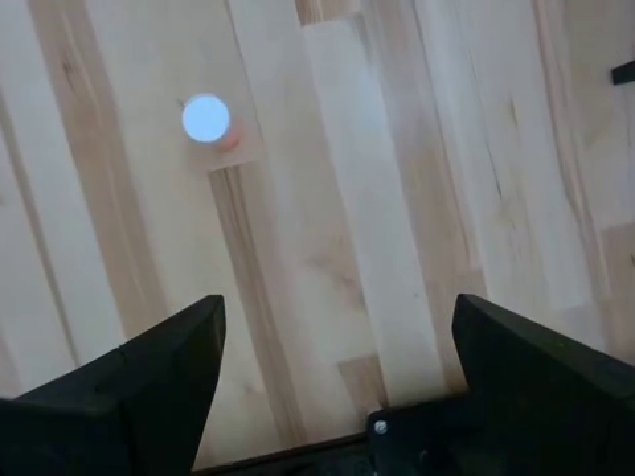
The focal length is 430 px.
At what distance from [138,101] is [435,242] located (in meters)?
0.234

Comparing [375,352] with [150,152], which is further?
[375,352]

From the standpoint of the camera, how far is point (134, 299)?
0.310m

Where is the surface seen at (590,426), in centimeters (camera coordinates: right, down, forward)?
(4.1, 2.8, 6.5)

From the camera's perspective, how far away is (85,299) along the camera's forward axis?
30.9cm

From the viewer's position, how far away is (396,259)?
0.313 meters

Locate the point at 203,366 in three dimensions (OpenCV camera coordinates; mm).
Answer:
(-24, 27, 87)

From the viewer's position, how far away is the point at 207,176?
0.992ft

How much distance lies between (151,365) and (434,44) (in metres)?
0.298

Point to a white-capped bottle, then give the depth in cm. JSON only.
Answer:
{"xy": [205, 120], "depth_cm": 23.8}

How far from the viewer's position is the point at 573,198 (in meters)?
0.313

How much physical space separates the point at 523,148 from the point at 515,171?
0.017 metres

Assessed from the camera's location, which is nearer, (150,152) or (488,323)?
(488,323)

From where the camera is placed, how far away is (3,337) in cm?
30.9

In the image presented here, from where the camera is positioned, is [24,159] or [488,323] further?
[24,159]

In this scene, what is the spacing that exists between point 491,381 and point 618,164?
0.969 feet

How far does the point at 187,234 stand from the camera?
306 mm

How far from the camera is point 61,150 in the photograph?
297 mm
